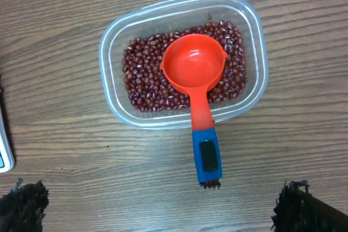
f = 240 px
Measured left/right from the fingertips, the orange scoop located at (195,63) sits 1.3 in to the right.
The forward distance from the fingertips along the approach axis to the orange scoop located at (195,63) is 7.5 in.
